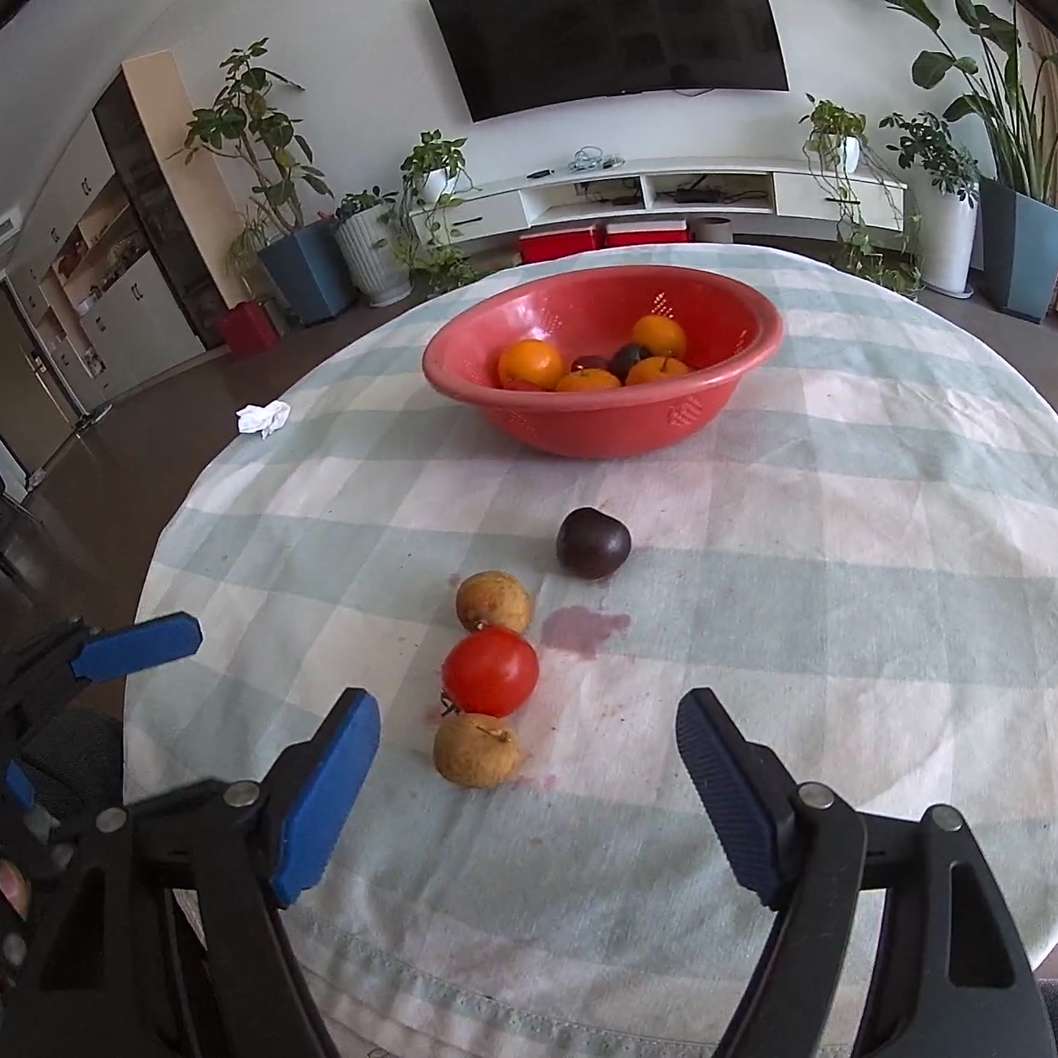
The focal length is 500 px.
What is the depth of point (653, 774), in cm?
14.9
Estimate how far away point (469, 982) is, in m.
0.112
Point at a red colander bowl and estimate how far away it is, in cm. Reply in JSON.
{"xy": [588, 310], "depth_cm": 31.7}
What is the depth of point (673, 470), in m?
0.235
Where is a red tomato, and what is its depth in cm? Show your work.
Position in the image: (492, 670)
Edges: (459, 708), (521, 637)
Size in pixels = sqrt((521 - 459)**2 + (708 - 637)**2) = 94 px
Actual size ~ 3.2 cm
Depth = focal length * actual size / size in pixels = 500 * 3.2 / 94 = 17.0 cm
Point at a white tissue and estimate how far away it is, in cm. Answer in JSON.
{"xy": [253, 420], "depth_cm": 36.9}
